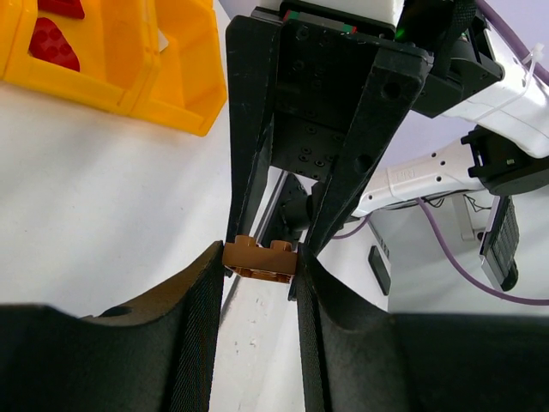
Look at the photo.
Operator: For the brown brick at (259, 260) and point (33, 287), which is farther from the camera?
Robot: Point (33, 287) is deeper.
Operator: At what distance from the camera does point (145, 316) appear?
Robot: Approximately 6.9 centimetres.
Operator: camera to point (99, 87) distance pls
Robot: 35.0 centimetres.
Operator: At what distance from the camera does point (156, 131) appear?
Robot: Looks like 45.2 centimetres.
